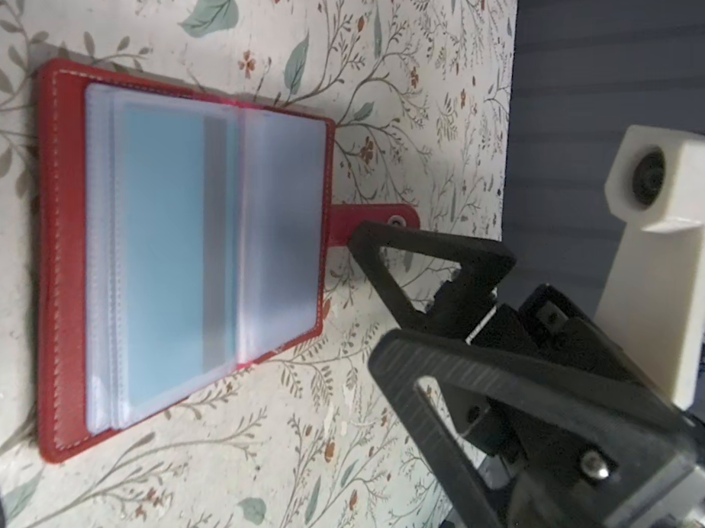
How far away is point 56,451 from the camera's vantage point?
0.13 meters

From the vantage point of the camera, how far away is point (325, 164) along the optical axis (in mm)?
249

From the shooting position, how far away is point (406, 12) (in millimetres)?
345

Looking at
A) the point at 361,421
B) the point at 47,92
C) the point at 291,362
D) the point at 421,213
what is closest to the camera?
the point at 47,92

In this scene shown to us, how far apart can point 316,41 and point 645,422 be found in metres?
0.19

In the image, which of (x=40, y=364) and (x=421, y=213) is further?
(x=421, y=213)

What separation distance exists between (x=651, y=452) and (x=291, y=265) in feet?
0.45

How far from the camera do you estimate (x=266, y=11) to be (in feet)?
0.68

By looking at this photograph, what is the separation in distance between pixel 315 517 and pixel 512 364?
0.19m

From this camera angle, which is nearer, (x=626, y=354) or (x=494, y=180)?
(x=626, y=354)

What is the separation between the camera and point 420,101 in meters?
0.39

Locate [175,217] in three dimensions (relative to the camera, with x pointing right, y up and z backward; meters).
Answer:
(-0.059, 0.014, -0.162)

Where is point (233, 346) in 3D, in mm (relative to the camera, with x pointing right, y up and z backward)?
(-47, -30, -199)

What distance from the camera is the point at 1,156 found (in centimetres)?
11.5

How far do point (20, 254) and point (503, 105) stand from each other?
1.996 ft

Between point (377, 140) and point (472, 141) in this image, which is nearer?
point (377, 140)

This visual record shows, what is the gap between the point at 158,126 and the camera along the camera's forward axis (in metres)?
0.15

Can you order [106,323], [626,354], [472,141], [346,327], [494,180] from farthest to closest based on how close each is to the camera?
1. [494,180]
2. [472,141]
3. [346,327]
4. [626,354]
5. [106,323]

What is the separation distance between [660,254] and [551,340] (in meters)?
0.05

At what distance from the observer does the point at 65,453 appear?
136 mm

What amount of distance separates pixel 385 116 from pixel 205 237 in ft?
0.62

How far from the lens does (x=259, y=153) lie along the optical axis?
20.0 centimetres

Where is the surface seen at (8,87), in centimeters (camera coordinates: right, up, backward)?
(-8.7, 4.2, -11.3)
